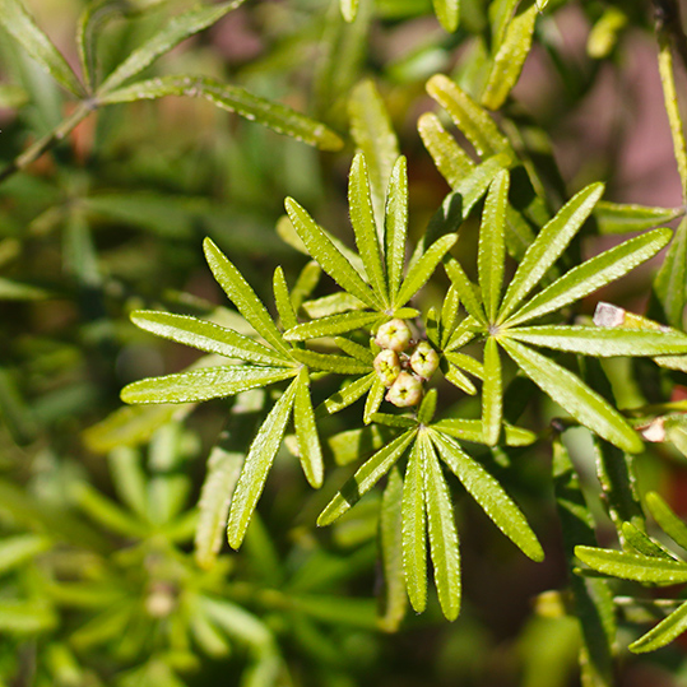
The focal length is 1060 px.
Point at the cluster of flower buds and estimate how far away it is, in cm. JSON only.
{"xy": [403, 362], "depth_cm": 17.2}
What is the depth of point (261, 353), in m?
0.170
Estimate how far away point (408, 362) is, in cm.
17.2
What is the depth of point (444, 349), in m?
0.171
